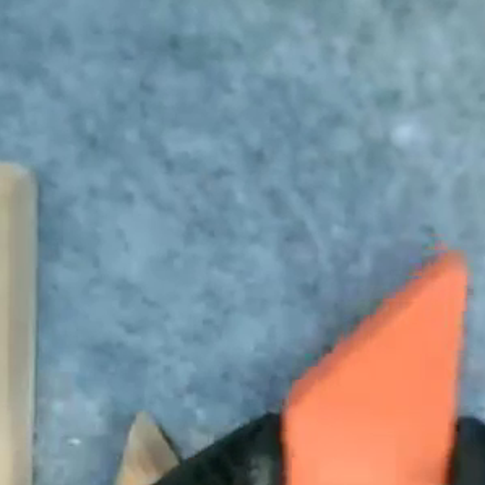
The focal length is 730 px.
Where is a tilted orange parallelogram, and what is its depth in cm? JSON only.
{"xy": [375, 401], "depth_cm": 10.3}
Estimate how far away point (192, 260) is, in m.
0.107
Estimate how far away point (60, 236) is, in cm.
10.7
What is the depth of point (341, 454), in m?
0.107
